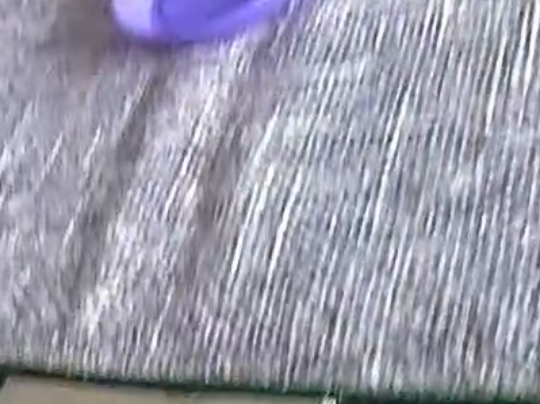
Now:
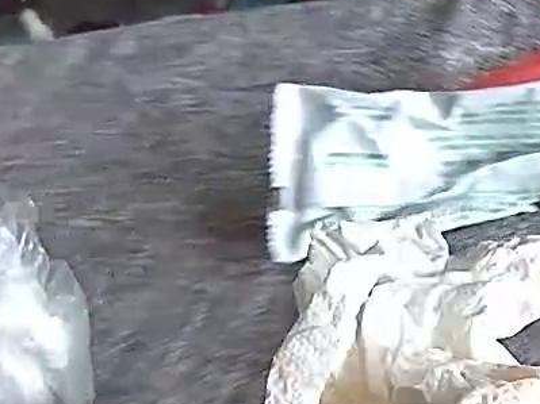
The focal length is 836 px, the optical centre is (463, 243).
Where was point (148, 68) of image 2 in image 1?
out of view
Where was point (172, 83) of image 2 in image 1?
out of view
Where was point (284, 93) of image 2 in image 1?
out of view
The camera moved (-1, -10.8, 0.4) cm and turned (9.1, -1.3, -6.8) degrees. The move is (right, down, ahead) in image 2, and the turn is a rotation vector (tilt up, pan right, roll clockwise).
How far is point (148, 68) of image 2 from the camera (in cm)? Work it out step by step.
Same point in image 1: out of view, so can't triangulate
Depth by eye ≈ 47.3 cm
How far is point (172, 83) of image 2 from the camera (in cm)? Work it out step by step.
Same point in image 1: out of view, so can't triangulate
Depth by eye ≈ 45.3 cm
